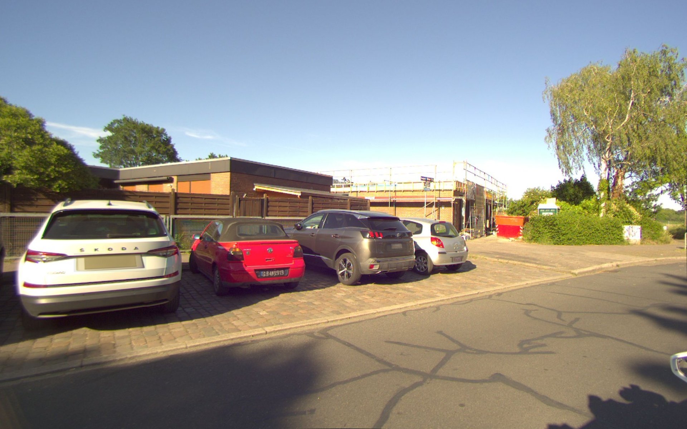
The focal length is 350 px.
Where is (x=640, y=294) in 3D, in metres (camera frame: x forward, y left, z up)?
(7.15, -5.97, -1.51)

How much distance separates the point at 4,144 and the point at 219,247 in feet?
21.8

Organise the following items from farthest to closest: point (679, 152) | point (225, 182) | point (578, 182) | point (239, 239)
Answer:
point (578, 182)
point (679, 152)
point (225, 182)
point (239, 239)

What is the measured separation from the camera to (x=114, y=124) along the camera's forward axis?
6496 centimetres

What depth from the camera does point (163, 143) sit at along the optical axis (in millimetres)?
67174

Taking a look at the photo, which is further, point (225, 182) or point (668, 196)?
point (668, 196)

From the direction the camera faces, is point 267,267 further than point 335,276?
No

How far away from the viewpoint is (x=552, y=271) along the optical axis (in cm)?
1053

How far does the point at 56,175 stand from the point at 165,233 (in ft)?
23.1

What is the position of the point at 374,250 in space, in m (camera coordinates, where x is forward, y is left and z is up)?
(7.59, -0.62, -0.69)

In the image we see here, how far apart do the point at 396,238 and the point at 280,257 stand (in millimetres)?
2750

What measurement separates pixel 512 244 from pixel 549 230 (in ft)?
12.3

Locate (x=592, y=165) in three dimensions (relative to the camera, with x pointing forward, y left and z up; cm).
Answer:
(2612, -1823, 370)

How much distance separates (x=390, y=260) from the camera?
7722 mm

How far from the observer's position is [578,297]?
6853 millimetres

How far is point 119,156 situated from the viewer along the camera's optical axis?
214ft

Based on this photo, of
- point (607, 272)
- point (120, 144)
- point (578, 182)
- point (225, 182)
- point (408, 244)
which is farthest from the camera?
point (120, 144)

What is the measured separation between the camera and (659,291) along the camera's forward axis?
7462mm

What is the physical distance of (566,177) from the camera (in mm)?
33577

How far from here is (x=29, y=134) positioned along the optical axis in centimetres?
885

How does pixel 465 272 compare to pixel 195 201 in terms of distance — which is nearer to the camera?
pixel 465 272

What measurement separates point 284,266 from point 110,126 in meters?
73.9

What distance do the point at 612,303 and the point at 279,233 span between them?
6290mm
